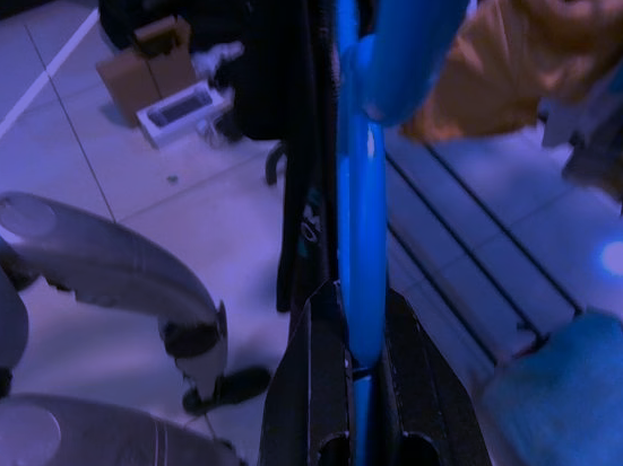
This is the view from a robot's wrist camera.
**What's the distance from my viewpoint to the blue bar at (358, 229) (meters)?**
0.073 m.

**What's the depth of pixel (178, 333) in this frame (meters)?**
0.669 m.

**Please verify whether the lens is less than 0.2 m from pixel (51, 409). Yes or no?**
No.

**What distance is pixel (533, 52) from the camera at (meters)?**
0.397 m.

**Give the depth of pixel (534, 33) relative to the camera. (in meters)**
0.385 m.

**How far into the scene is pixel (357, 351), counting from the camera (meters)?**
0.075 m.

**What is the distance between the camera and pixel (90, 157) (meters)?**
1.307 m.

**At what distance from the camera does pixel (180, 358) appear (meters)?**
0.686 m.

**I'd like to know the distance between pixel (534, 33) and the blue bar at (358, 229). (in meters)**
0.400 m.

